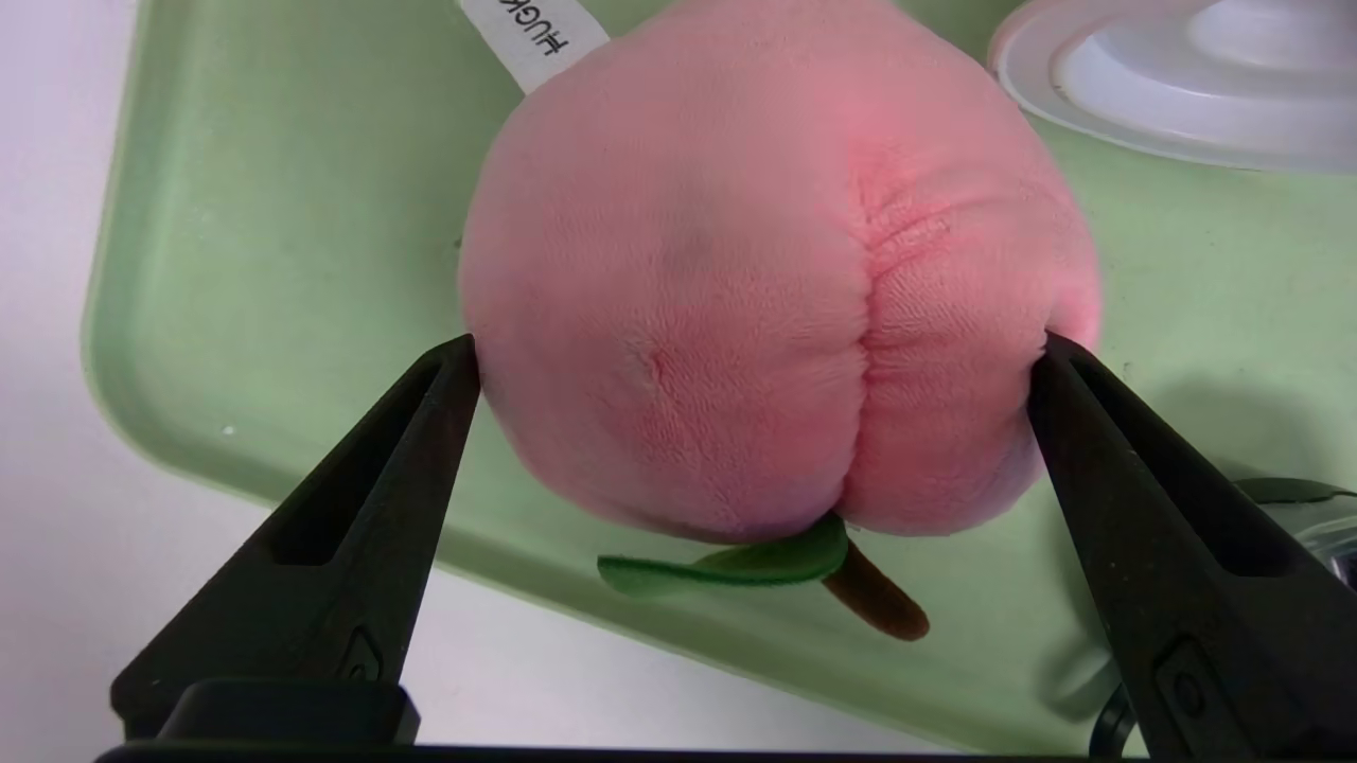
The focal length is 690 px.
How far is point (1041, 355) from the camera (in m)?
0.103
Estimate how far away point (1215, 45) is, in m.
0.137
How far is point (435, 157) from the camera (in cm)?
18.3
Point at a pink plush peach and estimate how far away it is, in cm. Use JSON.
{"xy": [762, 287], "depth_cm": 9.0}
